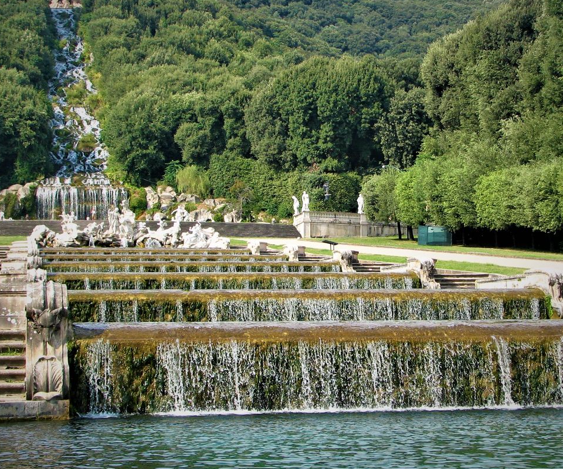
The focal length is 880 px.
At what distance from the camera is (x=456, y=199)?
56.8 metres

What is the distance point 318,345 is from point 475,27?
61.0 meters

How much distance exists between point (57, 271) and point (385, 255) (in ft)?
53.7

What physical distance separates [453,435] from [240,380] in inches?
185

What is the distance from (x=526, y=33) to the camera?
70.3 metres

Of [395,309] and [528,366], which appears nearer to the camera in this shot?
[528,366]

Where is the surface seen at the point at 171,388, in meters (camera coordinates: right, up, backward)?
(-2.13, -2.98, -17.11)

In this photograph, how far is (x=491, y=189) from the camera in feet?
176

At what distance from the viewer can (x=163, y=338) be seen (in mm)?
17153

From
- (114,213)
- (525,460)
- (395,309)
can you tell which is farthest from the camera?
(114,213)

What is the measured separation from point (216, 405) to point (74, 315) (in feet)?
21.3

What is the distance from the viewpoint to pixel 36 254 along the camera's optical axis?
35.5 meters

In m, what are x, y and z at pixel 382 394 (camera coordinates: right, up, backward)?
(2.02, -3.20, -17.69)

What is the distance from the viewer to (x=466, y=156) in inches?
2462

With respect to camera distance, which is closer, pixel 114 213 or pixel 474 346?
pixel 474 346

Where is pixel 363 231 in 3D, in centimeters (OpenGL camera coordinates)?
(725, 23, -7779)

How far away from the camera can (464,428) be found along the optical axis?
1498 cm

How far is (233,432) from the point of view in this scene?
14.6 metres

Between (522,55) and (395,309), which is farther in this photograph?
(522,55)

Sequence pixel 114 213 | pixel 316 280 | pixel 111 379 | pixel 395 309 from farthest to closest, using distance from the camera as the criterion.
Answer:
1. pixel 114 213
2. pixel 316 280
3. pixel 395 309
4. pixel 111 379

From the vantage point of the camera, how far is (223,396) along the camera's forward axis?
17.3 m

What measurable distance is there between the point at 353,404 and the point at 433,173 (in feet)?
147

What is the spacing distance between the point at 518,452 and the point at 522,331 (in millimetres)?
5926
